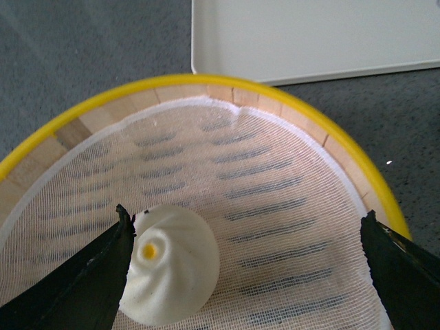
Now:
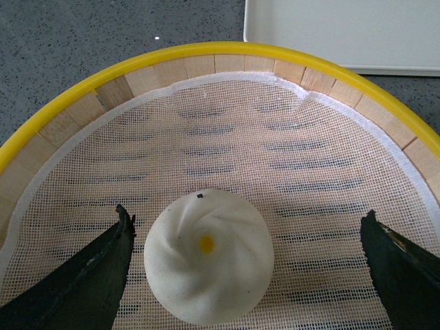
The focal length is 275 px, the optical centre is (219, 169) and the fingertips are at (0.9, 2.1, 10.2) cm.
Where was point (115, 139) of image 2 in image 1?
[80, 173]
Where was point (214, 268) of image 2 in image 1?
[158, 271]
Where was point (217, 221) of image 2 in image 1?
[158, 230]
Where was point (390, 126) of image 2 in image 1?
[308, 127]
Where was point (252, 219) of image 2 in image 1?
[193, 225]
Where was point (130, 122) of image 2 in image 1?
[92, 157]
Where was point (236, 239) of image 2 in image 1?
[175, 244]
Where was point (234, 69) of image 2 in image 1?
[175, 98]
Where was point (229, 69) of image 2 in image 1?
[171, 98]
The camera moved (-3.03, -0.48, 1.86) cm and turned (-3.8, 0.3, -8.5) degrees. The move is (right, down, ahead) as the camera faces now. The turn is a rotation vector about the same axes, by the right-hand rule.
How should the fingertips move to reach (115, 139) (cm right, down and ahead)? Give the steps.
Same point in image 1: (80, 173)
Lens distortion: small
With the camera's turn undone = (80, 173) rotated by (3.8, -0.3, 8.5) degrees = (80, 134)
Parallax in x = 80 - 115 = -35 px
Pixels from centre = 80 - 219 = -139 px
Depth = (focal length · move right - pixels from centre · move ahead) / parallax = (275 · (-3.03) - (-139) · 1.86) / (-35) = (-833.25 - (-258.54)) / (-35) = -574.71 / (-35) = 16.4 cm
Right of the camera = (x - centre x) · depth / focal length = (115 - 219) · 16.4 / 275 = -6.2 cm
Down from the camera = (y - centre y) · depth / focal length = (139 - 169) · 16.4 / 275 = -1.8 cm
Offset = (right, down, depth) - fingertips = (-6.2, -1.8, 16.4) - (0.9, 2.1, 10.2) = (-7.1, -3.9, 6.2) cm
If I closed now, would that point be between the fingertips? no
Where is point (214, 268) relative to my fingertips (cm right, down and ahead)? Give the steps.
Same point in image 1: (158, 271)
Lens distortion: small
With the camera's turn undone = (158, 271) rotated by (3.8, -0.3, 8.5) degrees = (145, 241)
Parallax in x = 145 - 214 = -69 px
Pixels from centre = 145 - 219 = -74 px
Depth = (focal length · move right - pixels from centre · move ahead) / parallax = (275 · (-3.03) - (-74) · 1.86) / (-69) = (-833.25 - (-137.64)) / (-69) = -695.61 / (-69) = 10.1 cm
Right of the camera = (x - centre x) · depth / focal length = (214 - 219) · 10.1 / 275 = -0.2 cm
Down from the camera = (y - centre y) · depth / focal length = (268 - 169) · 10.1 / 275 = 3.6 cm
Offset = (right, down, depth) - fingertips = (-0.2, 3.6, 10.1) - (0.9, 2.1, 10.2) = (-1.1, 1.5, -0.1) cm
If I closed now, would that point be between the fingertips? maybe
